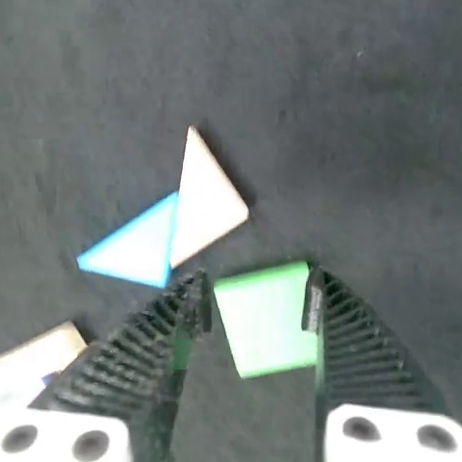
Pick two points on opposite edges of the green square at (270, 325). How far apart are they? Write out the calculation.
Actual size: about 3.8 cm
Endpoints: (260, 271), (280, 371)
Apparent size = sqrt((280 - 260)^2 + (371 - 271)^2) = 102 px
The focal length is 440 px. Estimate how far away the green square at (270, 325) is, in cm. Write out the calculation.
Distance = focal length * actual size / apparent size = 440 * 3.8 / 102 = 16.4 cm
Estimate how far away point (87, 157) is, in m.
0.161
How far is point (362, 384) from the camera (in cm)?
8.7
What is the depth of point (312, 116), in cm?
14.8
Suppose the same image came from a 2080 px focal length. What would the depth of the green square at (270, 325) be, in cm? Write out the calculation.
Distance = focal length * actual size / apparent size = 2080 * 3.8 / 102 = 77.5 cm
